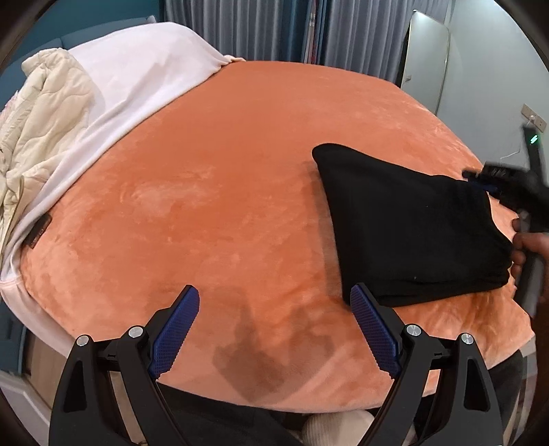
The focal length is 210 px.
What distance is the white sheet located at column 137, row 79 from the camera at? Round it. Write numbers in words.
forty-three centimetres
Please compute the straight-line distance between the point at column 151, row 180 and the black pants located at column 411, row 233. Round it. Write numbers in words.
thirty-six centimetres
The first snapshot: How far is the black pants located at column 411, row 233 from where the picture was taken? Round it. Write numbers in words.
nineteen centimetres
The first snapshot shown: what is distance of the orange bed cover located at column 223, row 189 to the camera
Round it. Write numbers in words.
twenty-eight centimetres
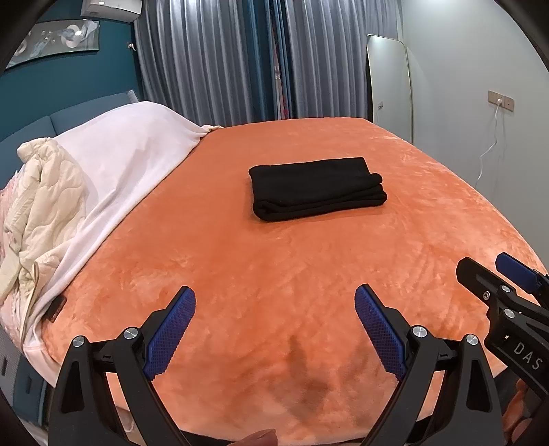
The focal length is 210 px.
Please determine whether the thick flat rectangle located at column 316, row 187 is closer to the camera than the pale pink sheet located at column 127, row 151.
yes
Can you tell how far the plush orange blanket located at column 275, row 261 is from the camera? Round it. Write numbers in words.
thirty-five centimetres
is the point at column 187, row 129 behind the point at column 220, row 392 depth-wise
yes
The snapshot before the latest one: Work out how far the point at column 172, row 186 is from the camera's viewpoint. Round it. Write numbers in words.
twenty-eight centimetres
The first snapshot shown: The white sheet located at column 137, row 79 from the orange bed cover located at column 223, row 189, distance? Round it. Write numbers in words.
fifty-seven centimetres
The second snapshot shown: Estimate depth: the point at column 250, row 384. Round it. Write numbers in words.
nineteen centimetres
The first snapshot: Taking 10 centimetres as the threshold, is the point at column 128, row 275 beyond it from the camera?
yes
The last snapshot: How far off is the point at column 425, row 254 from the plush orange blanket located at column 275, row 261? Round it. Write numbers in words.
twenty-eight centimetres
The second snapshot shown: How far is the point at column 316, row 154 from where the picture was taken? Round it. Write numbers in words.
seventy-four centimetres
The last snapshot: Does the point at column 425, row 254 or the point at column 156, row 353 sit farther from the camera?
the point at column 425, row 254
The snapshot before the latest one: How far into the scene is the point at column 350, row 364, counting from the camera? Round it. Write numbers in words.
fifteen centimetres
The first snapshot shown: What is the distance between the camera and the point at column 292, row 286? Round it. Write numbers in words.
twenty centimetres
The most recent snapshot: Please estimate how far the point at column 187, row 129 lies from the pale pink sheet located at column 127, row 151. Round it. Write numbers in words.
fifty-six centimetres
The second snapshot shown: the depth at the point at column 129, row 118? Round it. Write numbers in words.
sixty-nine centimetres
